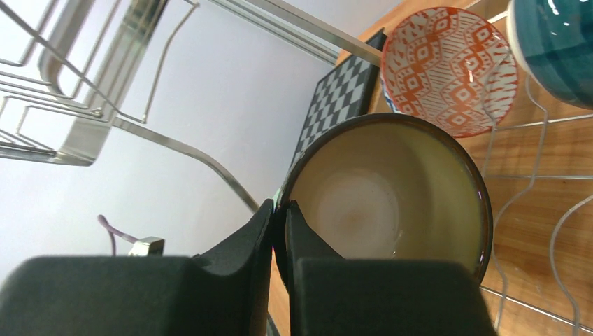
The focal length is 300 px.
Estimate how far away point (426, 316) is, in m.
0.030
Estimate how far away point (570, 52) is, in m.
0.135
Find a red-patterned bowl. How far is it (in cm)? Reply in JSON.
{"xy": [449, 78], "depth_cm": 29.4}
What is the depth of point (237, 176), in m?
0.832
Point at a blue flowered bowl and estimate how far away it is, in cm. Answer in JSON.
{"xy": [548, 24], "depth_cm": 13.8}
